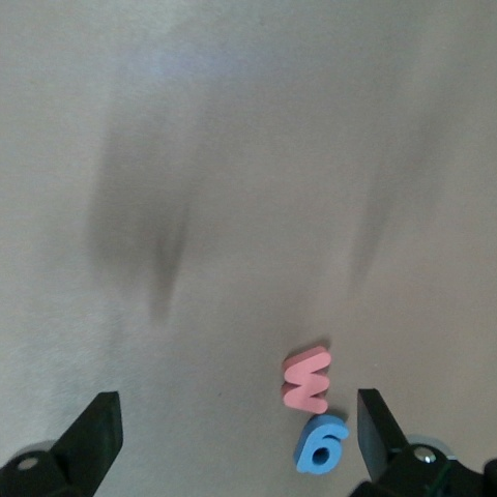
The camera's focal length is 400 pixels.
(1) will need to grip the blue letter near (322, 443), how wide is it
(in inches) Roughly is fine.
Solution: Edge to edge, the blue letter near (322, 443) spans 1 inch.
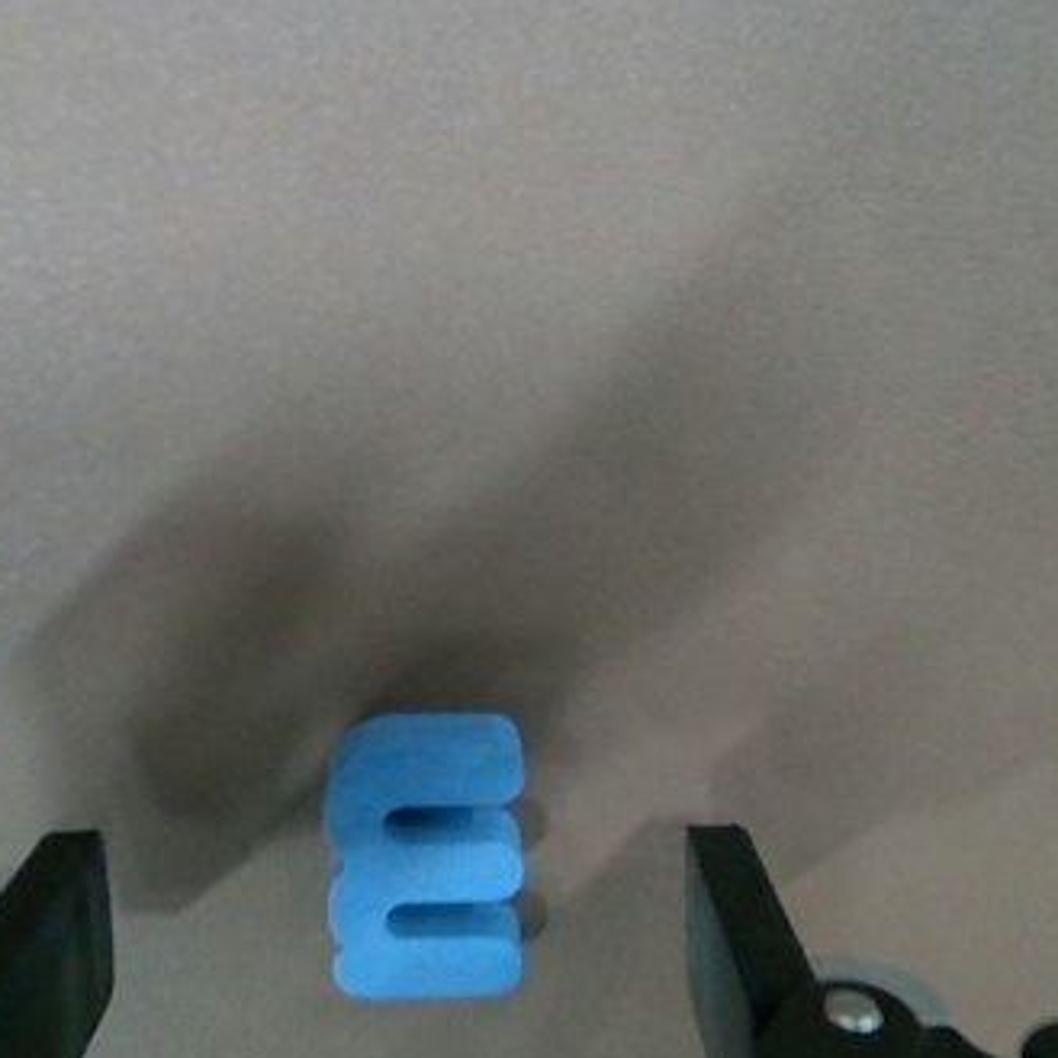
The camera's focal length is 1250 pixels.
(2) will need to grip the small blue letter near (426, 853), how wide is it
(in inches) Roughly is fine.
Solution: Edge to edge, the small blue letter near (426, 853) spans 1 inch.
